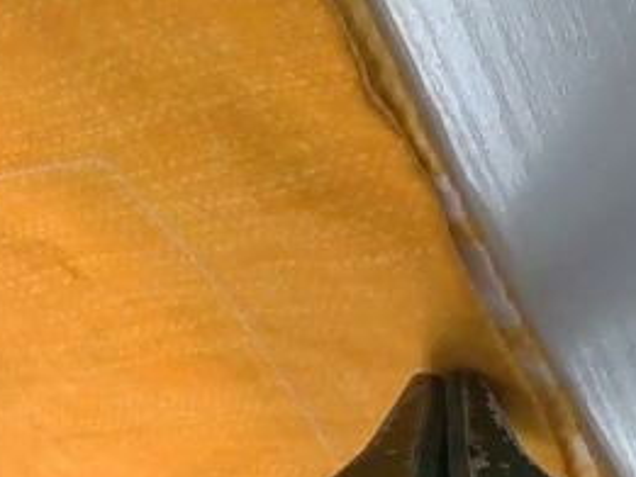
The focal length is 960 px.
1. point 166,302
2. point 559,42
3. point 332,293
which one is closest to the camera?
point 559,42

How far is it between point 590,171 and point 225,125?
0.050m

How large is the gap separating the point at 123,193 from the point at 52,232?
0.021 meters

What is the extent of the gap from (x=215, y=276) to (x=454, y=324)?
4.0 cm

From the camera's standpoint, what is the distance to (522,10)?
4.02 inches

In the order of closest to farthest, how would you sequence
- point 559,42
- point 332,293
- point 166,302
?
point 559,42 < point 332,293 < point 166,302

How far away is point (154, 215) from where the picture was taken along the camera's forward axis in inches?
5.94

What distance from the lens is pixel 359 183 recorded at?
0.418 ft

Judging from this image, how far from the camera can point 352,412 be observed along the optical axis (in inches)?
6.33

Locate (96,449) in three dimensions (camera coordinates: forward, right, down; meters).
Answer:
(0.210, -0.046, 0.044)

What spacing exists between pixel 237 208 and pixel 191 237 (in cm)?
1.3

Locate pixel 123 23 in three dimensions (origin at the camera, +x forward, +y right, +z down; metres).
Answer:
(0.129, -0.025, -0.028)

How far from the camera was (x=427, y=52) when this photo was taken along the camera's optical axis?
11.1cm

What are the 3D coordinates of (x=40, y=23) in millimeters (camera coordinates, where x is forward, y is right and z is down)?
(136, -37, -29)

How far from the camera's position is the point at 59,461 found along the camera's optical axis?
221 millimetres

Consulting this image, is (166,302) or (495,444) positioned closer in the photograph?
(495,444)

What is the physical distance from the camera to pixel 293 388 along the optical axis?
0.164m

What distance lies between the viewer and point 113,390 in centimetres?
19.1

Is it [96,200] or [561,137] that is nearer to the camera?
[561,137]

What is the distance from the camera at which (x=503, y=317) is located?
131 millimetres

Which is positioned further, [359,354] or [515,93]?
[359,354]

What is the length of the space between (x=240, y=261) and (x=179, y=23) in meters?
0.039
